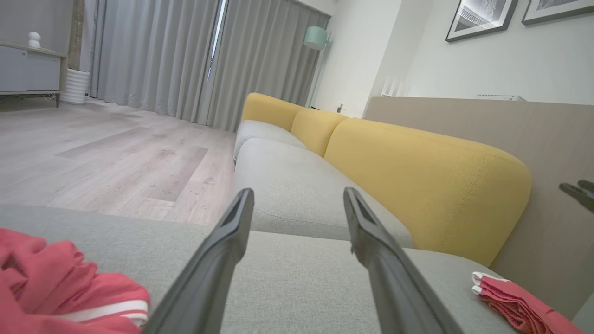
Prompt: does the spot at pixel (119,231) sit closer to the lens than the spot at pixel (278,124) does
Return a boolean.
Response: True

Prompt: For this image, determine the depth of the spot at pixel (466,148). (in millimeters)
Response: Approx. 721 millimetres.

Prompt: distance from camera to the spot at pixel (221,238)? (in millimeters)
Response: Approx. 78 millimetres.

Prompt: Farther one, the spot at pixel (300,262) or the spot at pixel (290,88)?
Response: The spot at pixel (290,88).

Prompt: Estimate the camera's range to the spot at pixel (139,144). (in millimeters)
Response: Approx. 1743 millimetres.

